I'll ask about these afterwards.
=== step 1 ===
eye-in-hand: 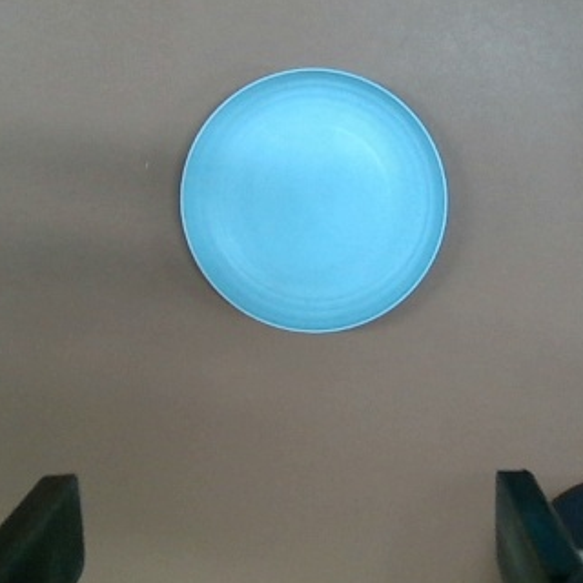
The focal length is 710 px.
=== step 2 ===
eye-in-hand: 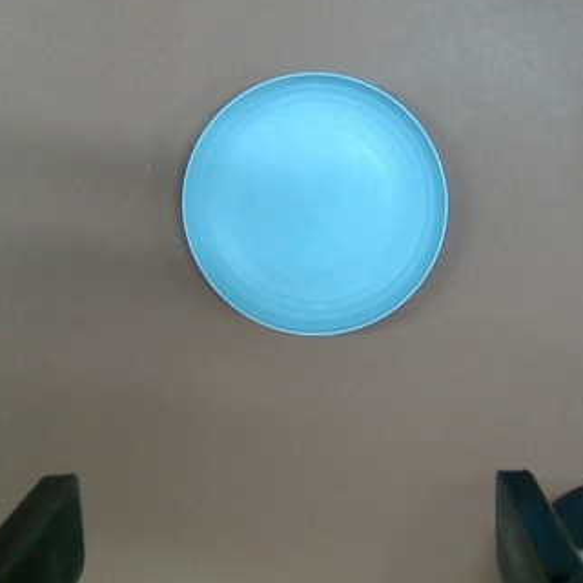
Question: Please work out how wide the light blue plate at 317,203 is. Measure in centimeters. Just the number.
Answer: 20

